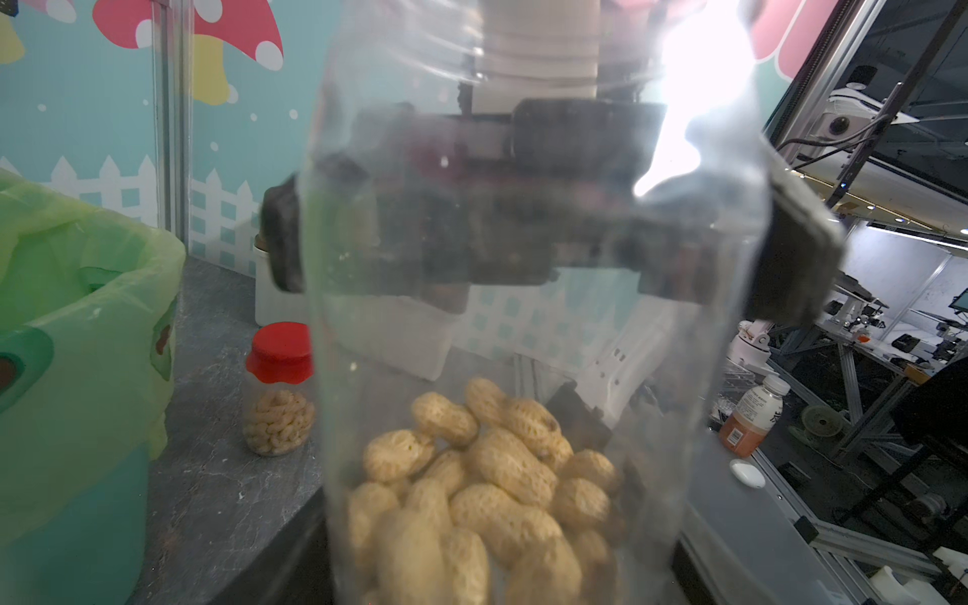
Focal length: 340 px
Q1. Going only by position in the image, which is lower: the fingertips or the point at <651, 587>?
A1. the point at <651, 587>

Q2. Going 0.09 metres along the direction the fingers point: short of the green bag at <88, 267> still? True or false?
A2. true

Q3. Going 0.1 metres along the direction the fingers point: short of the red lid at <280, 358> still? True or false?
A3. true

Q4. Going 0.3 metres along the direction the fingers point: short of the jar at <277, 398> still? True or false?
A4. false

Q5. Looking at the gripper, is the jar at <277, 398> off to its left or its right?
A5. left

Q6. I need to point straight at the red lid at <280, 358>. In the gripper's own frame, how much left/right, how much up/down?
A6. left 0.21 metres and down 0.12 metres

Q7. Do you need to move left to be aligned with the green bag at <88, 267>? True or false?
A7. true

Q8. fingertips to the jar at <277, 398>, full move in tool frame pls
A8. left 0.22 metres, down 0.16 metres and forward 0.20 metres

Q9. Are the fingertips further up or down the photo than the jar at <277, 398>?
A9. down

